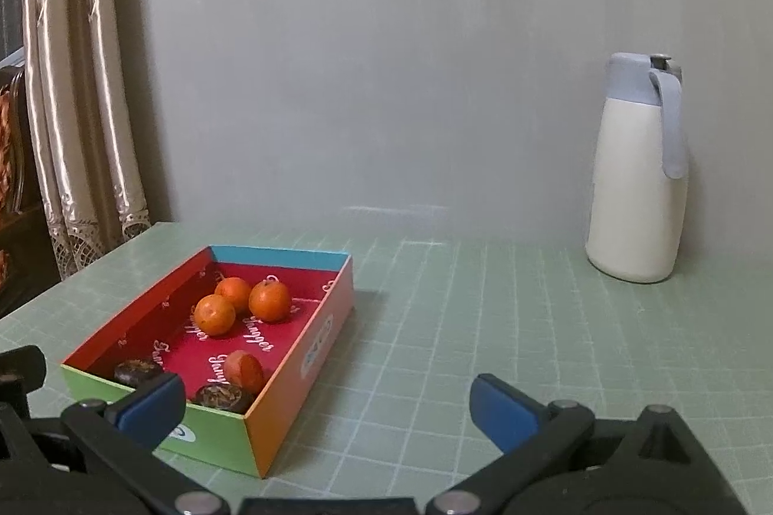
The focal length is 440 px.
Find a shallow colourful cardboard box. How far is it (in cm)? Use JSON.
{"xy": [154, 327], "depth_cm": 39.3}
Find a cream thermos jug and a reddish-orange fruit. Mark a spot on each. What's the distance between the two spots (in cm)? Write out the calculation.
Cream thermos jug: at (639, 175), depth ≈ 38.3 cm
Reddish-orange fruit: at (213, 314), depth ≈ 39.6 cm
Gap across the image ≈ 46.6 cm
Depth gap = 39.6 - 38.3 = 1.3 cm
Total distance = √(gap across the image² + depth gap²) = √(46.6² + 1.3²) = 46.6 cm
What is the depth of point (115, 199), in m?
0.77
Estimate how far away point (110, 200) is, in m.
0.77
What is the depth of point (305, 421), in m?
0.31
